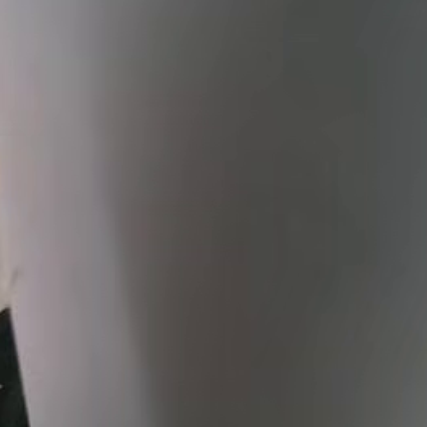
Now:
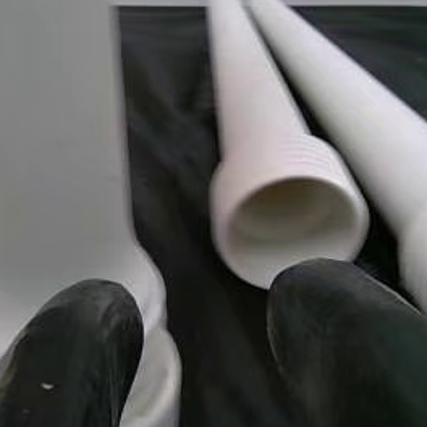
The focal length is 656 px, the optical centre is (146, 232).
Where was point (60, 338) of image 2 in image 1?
on the gripper
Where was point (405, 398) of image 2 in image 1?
on the gripper
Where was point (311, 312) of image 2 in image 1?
on the gripper
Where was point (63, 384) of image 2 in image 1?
on the gripper
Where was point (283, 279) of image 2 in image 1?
on the gripper
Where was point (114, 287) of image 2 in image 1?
on the gripper
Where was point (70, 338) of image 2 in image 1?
on the gripper
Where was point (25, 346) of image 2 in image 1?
on the gripper
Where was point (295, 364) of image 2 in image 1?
on the gripper
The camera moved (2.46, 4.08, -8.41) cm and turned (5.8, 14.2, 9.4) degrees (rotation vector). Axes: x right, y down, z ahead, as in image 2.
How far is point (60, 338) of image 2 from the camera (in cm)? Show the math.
In image 1: it moves with the camera, so can't triangulate
Depth ≈ 7.5 cm
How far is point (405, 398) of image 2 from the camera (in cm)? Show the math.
In image 1: it moves with the camera, so can't triangulate
Depth ≈ 6.2 cm
